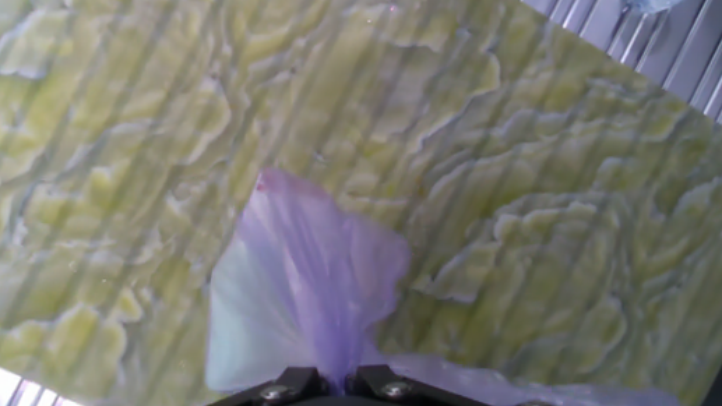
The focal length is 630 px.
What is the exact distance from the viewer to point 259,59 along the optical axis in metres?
0.662

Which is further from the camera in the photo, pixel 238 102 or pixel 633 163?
pixel 633 163

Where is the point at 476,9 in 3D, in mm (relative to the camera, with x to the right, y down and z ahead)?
(127, -212, 694)

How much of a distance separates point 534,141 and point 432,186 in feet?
0.418

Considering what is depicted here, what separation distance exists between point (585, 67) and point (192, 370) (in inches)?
21.60

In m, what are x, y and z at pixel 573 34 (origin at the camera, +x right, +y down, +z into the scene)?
(0.238, -0.189, 0.714)

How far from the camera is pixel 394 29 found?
2.236ft

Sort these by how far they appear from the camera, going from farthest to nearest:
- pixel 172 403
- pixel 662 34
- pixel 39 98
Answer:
1. pixel 662 34
2. pixel 172 403
3. pixel 39 98

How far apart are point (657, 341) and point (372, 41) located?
484mm

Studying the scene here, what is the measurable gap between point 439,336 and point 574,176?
9.42 inches

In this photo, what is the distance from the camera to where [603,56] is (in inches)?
28.38

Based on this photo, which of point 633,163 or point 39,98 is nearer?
point 39,98

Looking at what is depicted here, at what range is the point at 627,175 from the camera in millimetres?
736

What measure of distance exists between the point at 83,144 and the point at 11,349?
0.732 ft

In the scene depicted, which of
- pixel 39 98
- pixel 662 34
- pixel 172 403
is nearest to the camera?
pixel 39 98

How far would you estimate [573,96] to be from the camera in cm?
71.9

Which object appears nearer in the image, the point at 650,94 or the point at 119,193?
the point at 119,193

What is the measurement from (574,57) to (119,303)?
56.4cm

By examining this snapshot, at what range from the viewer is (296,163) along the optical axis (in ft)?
2.218

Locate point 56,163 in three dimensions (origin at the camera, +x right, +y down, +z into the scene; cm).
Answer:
(-30.9, -4.0, 63.8)

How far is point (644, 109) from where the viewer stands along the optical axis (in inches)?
28.87

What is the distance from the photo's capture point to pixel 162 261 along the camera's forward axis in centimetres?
66.2

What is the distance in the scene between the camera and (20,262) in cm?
64.0
